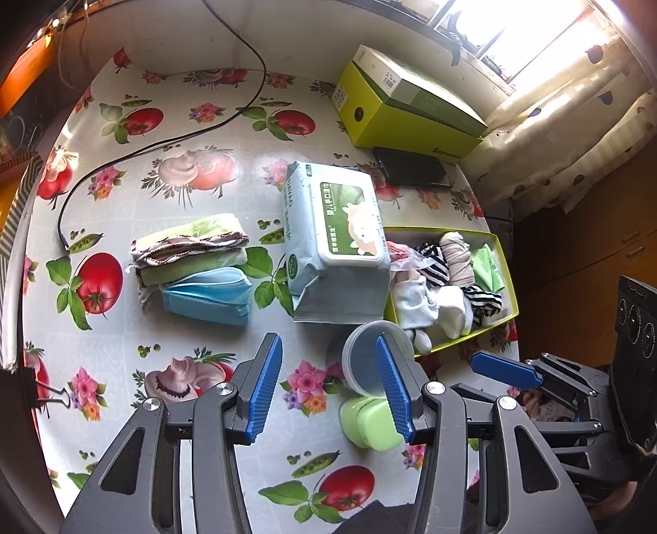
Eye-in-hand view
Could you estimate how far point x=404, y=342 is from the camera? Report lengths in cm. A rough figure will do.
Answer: roughly 22 cm
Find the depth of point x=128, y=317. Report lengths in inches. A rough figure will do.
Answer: roughly 8 in
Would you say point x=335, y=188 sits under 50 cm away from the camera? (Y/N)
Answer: Y
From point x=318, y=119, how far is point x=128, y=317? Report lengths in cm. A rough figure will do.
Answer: roughly 40 cm
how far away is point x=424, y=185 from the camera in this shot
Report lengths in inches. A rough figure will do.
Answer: roughly 15 in
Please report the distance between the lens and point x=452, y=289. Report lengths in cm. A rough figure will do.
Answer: roughly 29 cm
